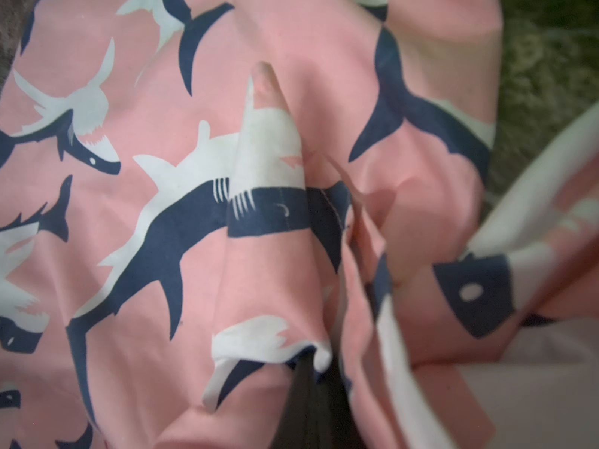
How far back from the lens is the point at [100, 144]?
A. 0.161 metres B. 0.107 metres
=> A
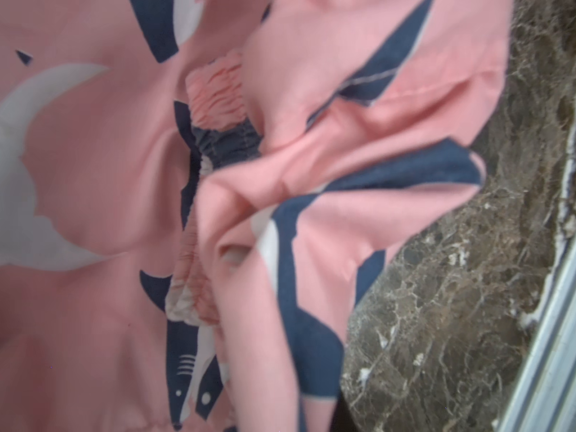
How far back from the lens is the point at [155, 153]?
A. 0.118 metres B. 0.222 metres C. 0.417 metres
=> A
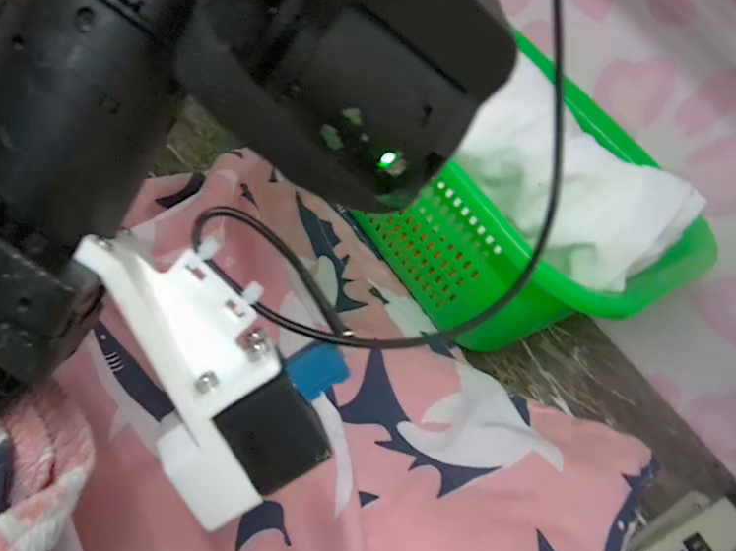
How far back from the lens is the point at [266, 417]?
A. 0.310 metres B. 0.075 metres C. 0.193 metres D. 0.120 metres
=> C
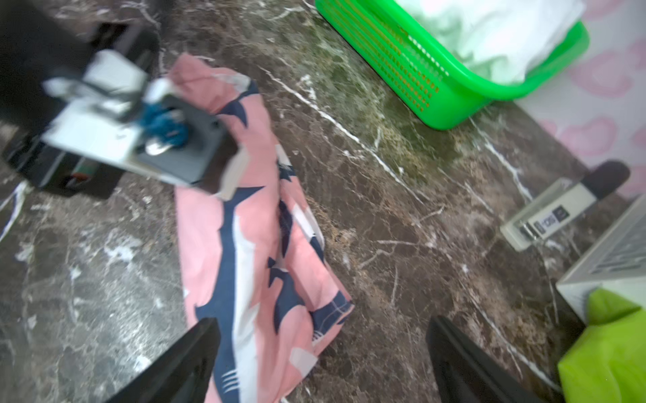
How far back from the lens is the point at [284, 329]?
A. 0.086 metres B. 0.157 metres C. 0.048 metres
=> B
